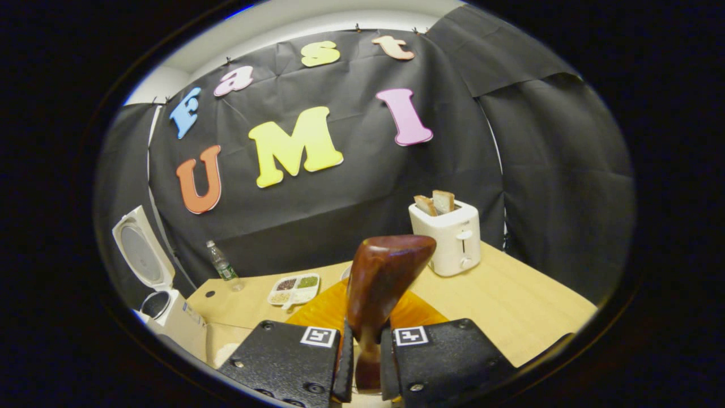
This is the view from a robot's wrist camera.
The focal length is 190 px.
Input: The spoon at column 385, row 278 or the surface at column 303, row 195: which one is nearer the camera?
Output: the spoon at column 385, row 278
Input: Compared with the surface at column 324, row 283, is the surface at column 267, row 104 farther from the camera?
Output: yes
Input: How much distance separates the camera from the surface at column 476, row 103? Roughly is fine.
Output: approximately 625 mm
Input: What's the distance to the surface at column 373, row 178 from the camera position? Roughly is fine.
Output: approximately 661 mm
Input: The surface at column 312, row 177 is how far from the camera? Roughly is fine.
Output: approximately 654 mm
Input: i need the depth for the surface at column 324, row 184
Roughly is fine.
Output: approximately 658 mm
